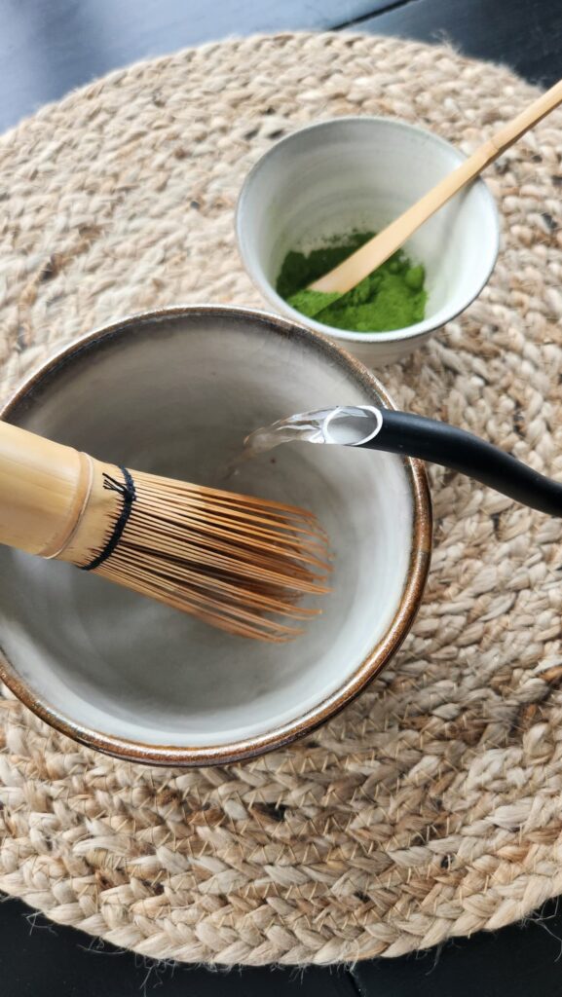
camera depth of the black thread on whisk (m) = 0.36
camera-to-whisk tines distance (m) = 0.38
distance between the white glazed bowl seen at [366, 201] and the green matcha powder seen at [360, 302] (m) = 0.04
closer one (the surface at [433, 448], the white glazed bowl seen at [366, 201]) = surface at [433, 448]
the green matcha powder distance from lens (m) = 0.45
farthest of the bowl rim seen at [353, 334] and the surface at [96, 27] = surface at [96, 27]
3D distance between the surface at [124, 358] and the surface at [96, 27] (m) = 0.22
